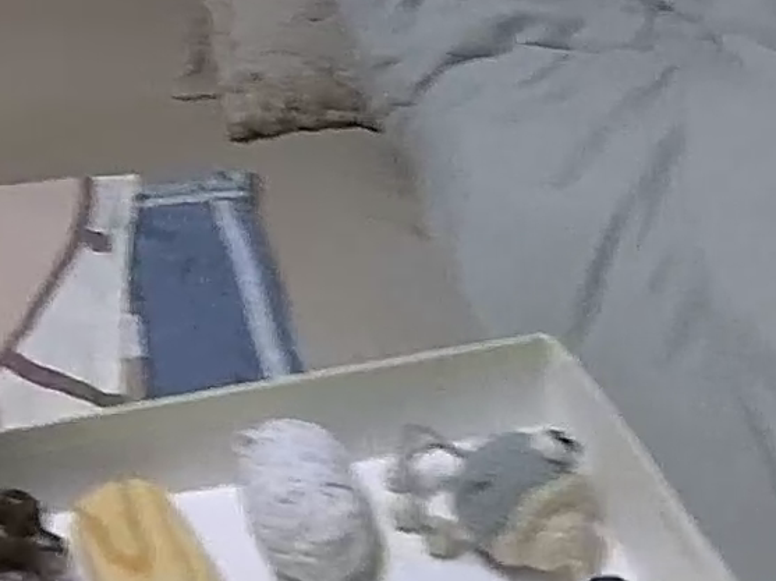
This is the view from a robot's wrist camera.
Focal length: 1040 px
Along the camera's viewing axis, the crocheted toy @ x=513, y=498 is 15 inches out.
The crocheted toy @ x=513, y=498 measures 2 inches across.
